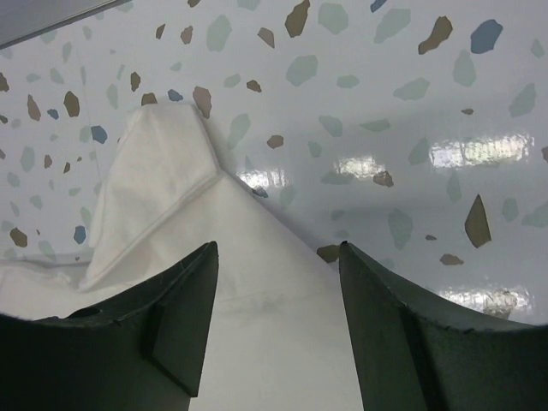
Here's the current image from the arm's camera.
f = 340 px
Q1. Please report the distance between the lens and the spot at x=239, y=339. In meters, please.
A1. I'd estimate 0.229 m.

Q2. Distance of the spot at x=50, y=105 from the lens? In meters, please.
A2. It's 0.254 m away.

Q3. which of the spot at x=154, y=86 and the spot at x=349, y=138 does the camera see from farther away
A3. Farther: the spot at x=154, y=86

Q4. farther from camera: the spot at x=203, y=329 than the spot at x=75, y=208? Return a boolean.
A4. false

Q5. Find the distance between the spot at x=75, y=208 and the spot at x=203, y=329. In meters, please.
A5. ~0.197 m

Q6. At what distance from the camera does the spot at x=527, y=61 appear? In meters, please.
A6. Around 0.156 m.

